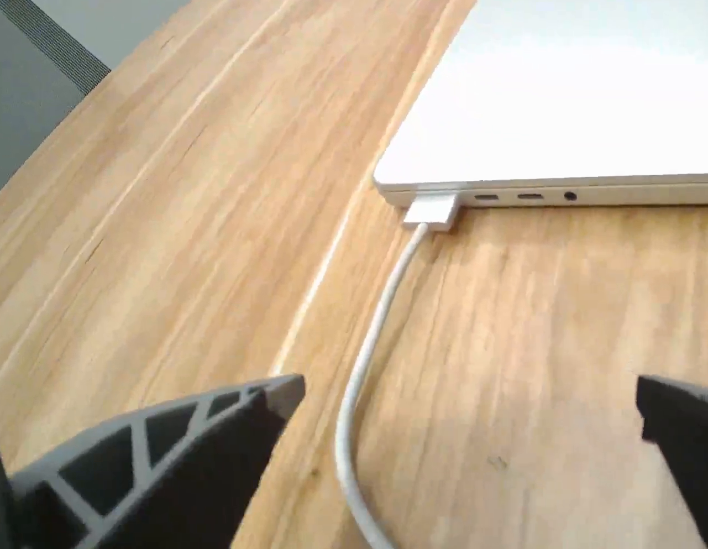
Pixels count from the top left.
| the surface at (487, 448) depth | 0.13 meters. |
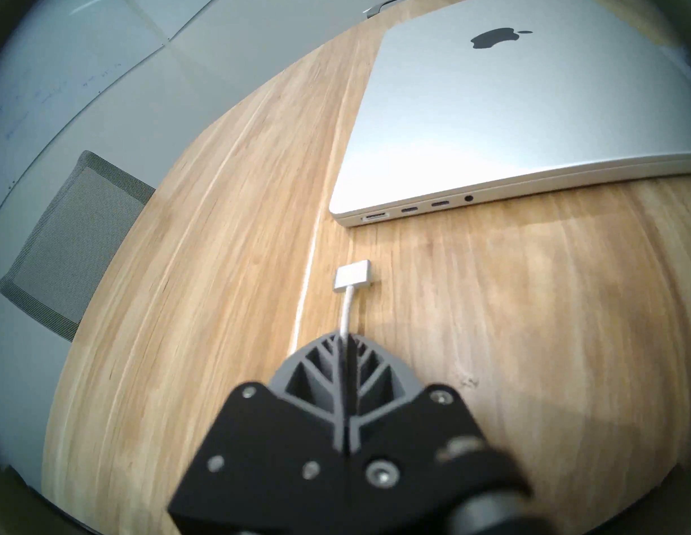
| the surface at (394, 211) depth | 0.14 meters. |
